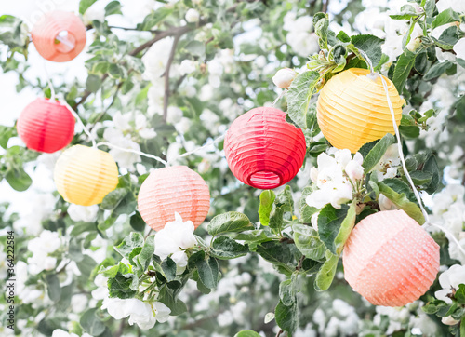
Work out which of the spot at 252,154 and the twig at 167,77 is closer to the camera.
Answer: The closer one is the spot at 252,154.
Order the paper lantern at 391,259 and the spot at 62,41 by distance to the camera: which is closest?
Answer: The nearer one is the paper lantern at 391,259.
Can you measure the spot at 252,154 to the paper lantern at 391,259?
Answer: ~17.0 centimeters
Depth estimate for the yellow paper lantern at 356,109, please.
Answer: Maybe 59.1 centimeters.
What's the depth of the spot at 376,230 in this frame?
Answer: Approximately 53.4 centimeters.
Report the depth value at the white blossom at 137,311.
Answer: 60.2 centimeters from the camera.
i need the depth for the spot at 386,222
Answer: The depth is 53.4 centimeters.
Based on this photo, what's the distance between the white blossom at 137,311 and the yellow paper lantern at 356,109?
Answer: Best guess: 25.8 centimeters.
